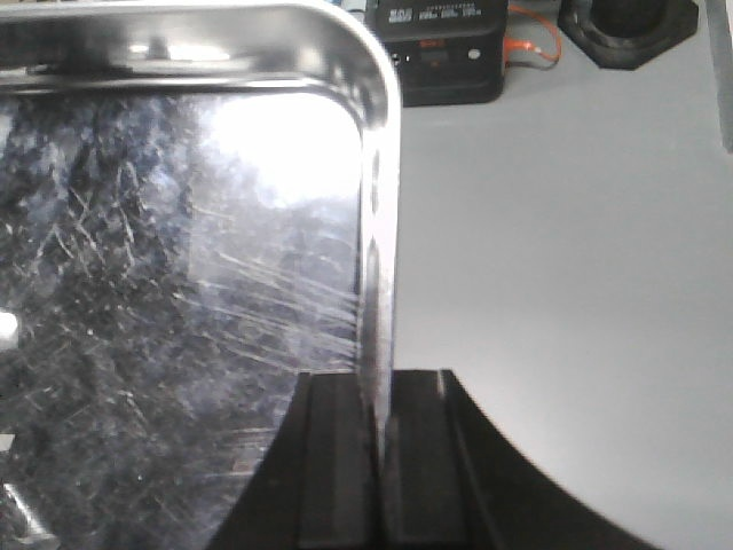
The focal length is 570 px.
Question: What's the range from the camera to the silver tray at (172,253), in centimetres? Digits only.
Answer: 15

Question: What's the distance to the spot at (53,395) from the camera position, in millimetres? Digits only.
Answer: 154

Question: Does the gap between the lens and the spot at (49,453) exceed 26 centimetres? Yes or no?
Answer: no

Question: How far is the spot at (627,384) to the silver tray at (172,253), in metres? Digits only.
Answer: 1.01

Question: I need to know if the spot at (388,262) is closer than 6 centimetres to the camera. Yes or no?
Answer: no

